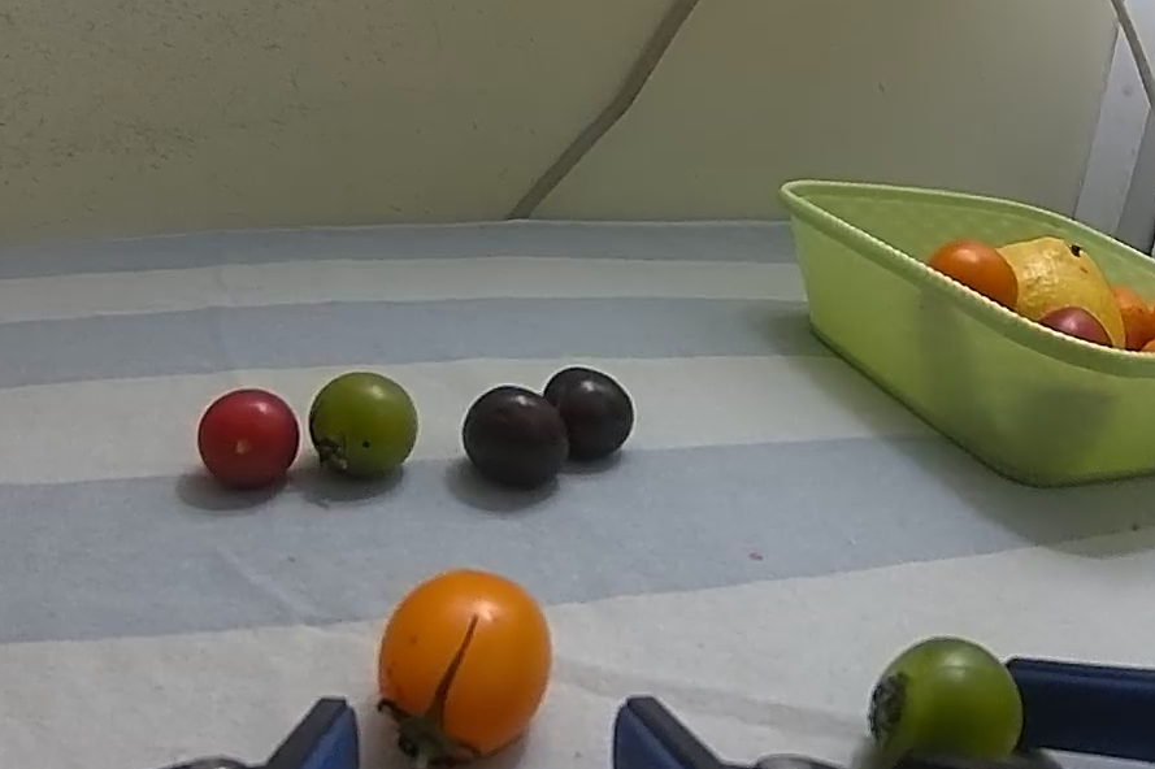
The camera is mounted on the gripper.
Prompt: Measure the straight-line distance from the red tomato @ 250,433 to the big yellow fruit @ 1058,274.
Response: It's about 10.1 in.

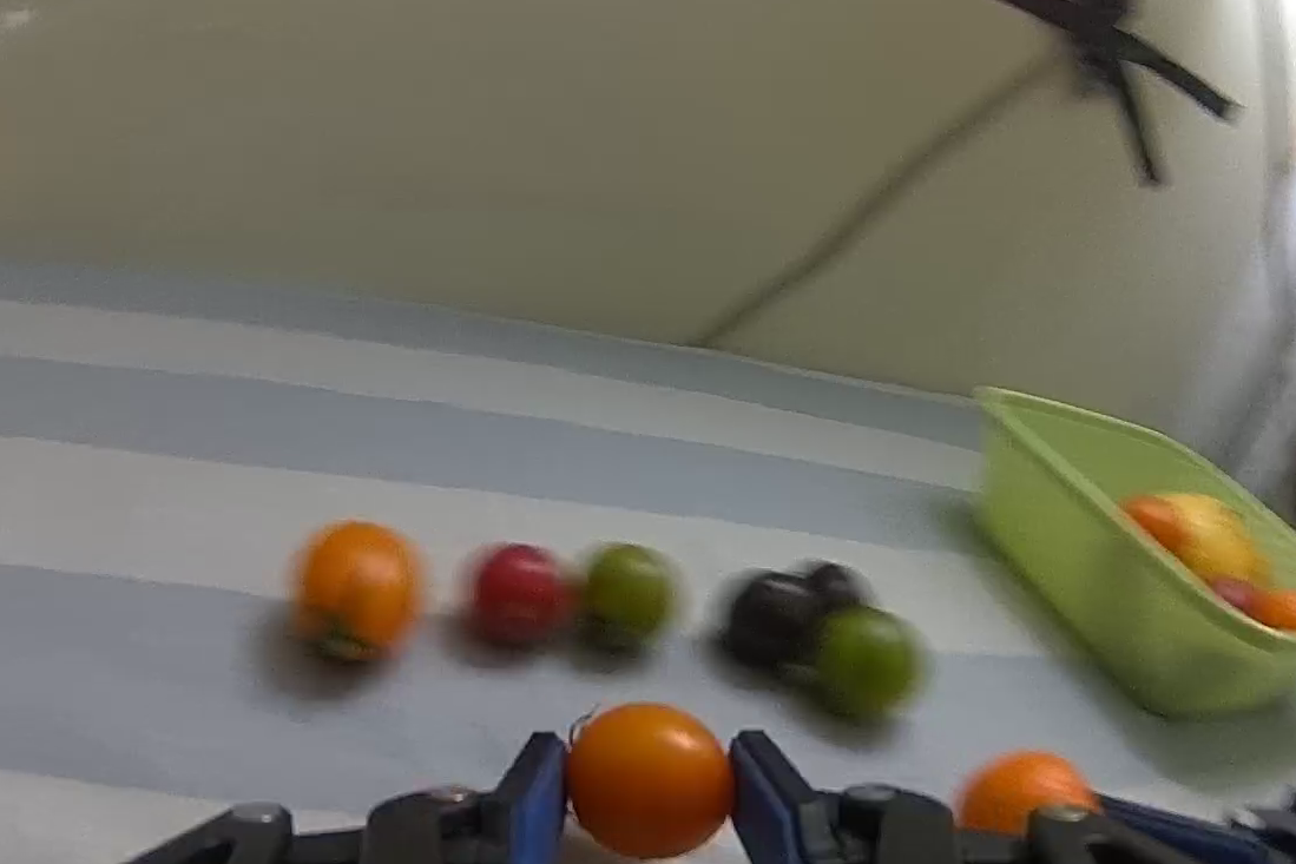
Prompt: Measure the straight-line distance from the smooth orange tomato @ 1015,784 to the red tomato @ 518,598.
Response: It's about 4.6 in.

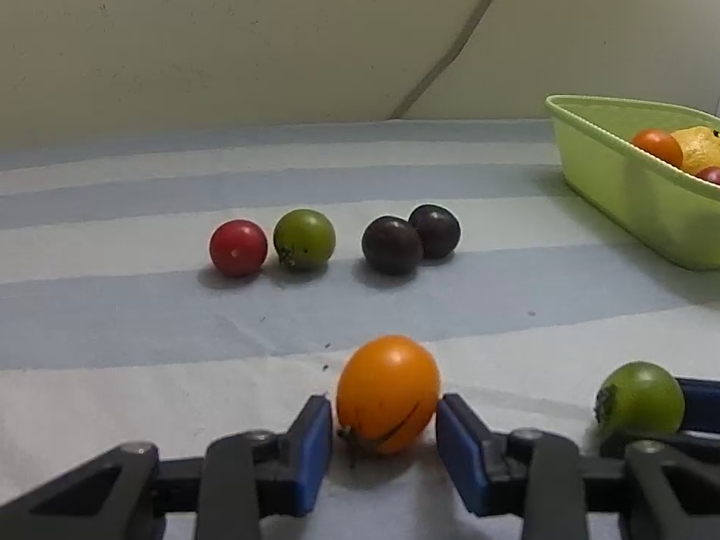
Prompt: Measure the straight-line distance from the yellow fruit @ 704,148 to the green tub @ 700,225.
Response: It's about 2.4 in.

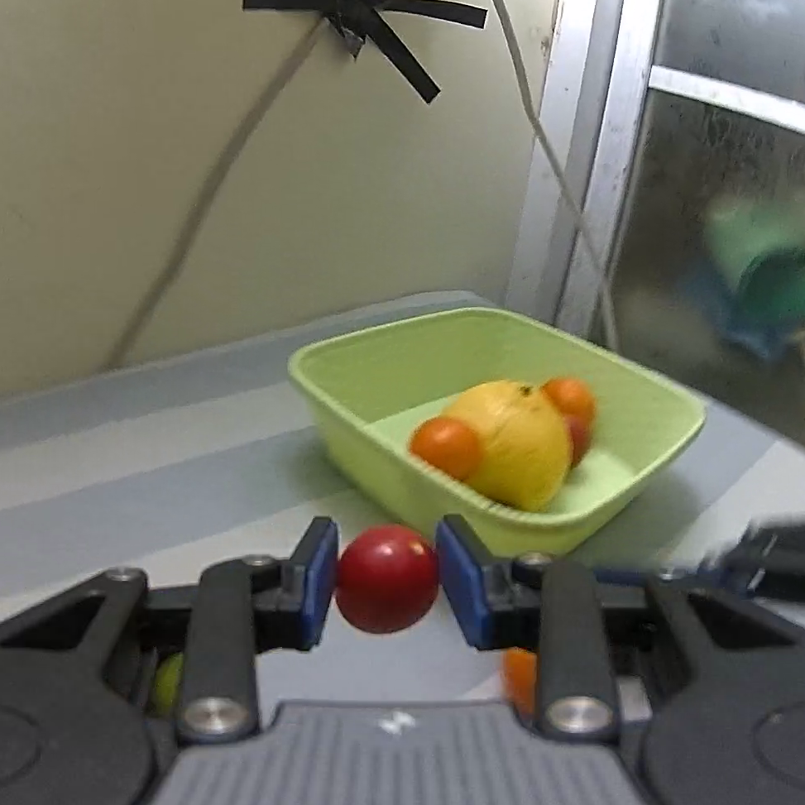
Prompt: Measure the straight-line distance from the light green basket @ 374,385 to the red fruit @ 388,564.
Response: It's about 8.9 in.

